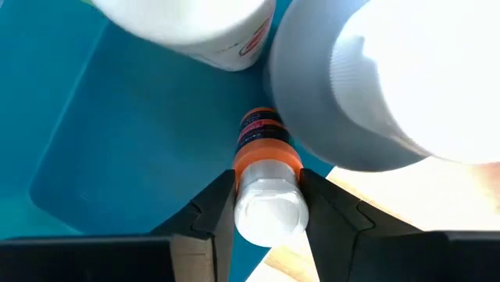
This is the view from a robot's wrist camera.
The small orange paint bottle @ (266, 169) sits 15 millimeters from the gripper's fingertips.
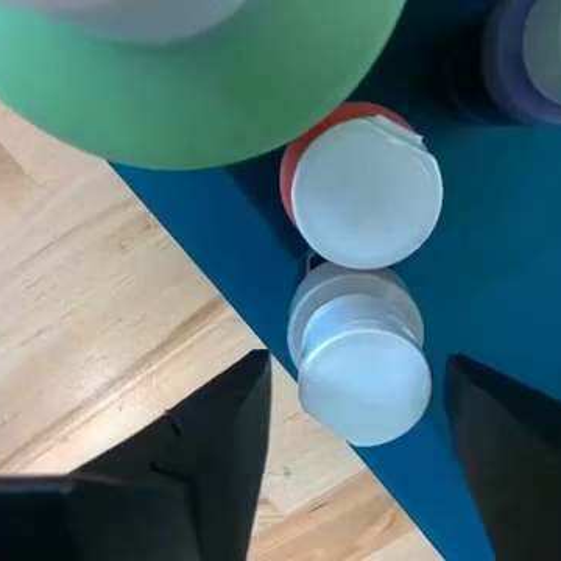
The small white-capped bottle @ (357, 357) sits 11 millimeters from the gripper's fingertips.
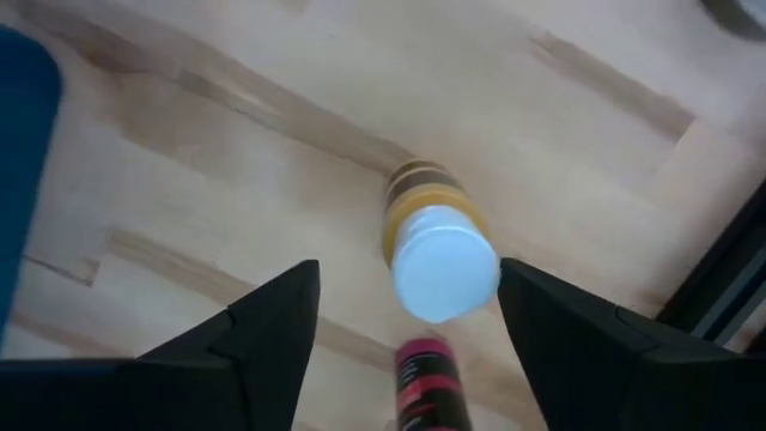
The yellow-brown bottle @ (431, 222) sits 18 millimeters from the gripper's fingertips.
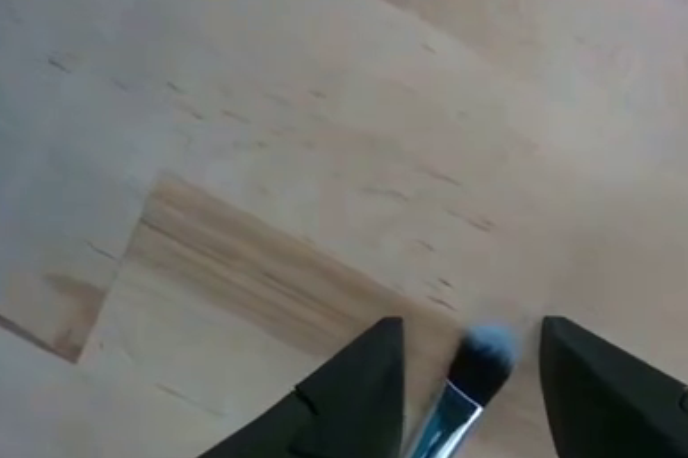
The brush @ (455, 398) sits 13 millimeters from the gripper's fingertips.
